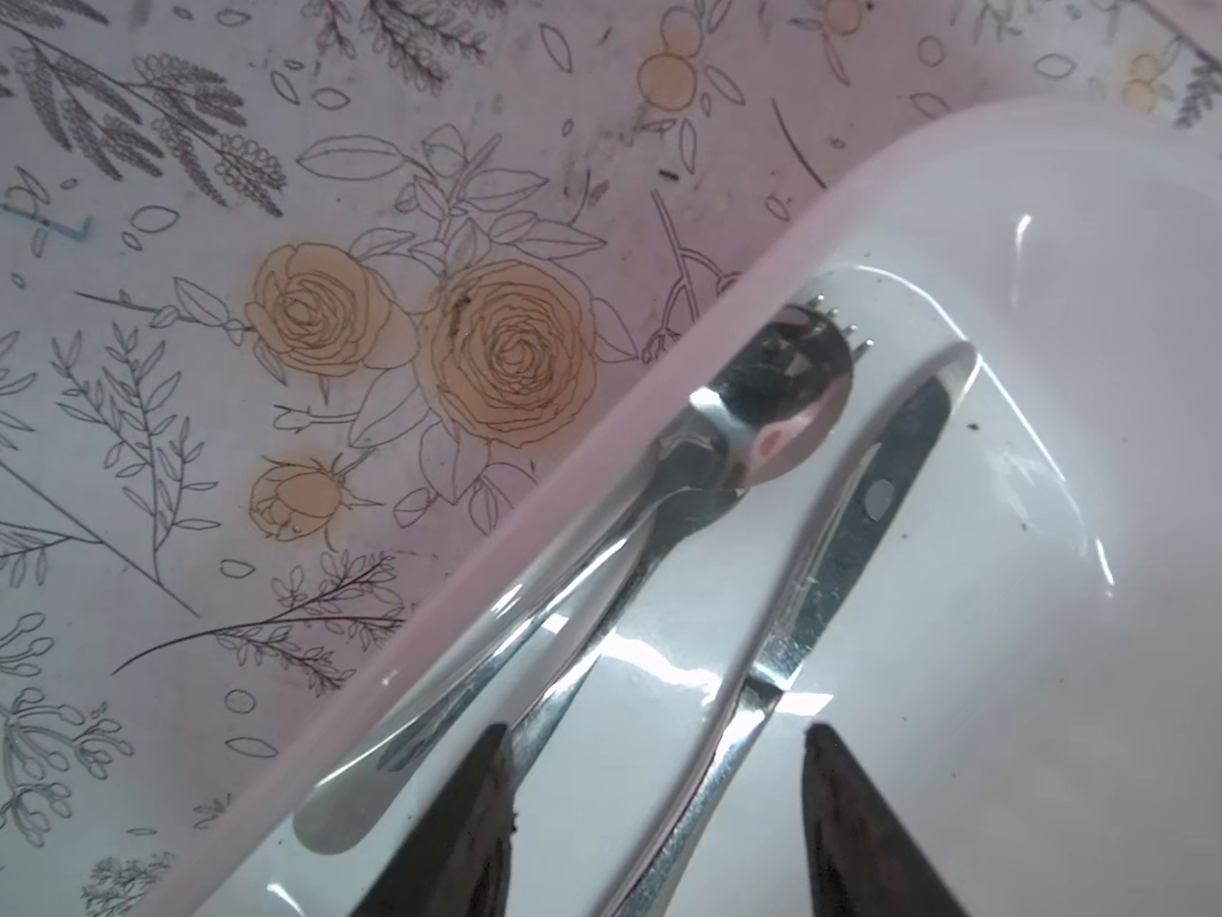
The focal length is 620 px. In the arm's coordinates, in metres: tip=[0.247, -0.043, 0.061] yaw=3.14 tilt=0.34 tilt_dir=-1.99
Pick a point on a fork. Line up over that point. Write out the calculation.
Fork: at (694, 513)
Spot straight below the gripper: (622, 593)
Offset right in the image ≈ 0.018 m
Offset up in the image ≈ 0.018 m
Image right, in the arm's axes = (cos(yaw), sin(yaw)) = (cos(3.14), sin(3.14)) = (-1.000, 0.002)
Image up, in the arm's axes = (-sin(yaw), cos(yaw)) = (-0.002, -1.000)
Move = offset right × image right + offset up × image up = 0.018 × (-1.000, 0.002) + 0.018 × (-0.002, -1.000) = (-0.018, -0.018) m
New position = tip + move = (0.247, -0.043) + (-0.018, -0.018) = (0.229, -0.061) m
Distance to move = √((-0.018)² + (-0.018)²) = 0.025 m
Lined up before the move (within 0.02 m)? 0.025 ≥ 0.02, so no
